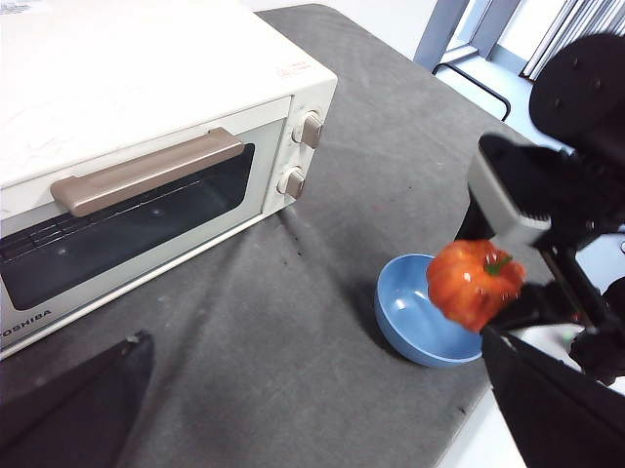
- Splitting the photo down the middle, which half would be wrong to throw away if the orange pumpkin located at <474, 277> is needed, left or right?
- Right
- Relative to the gripper in the camera image, which side does the orange pumpkin located at <474, 277> occupy, left or right?
- Right
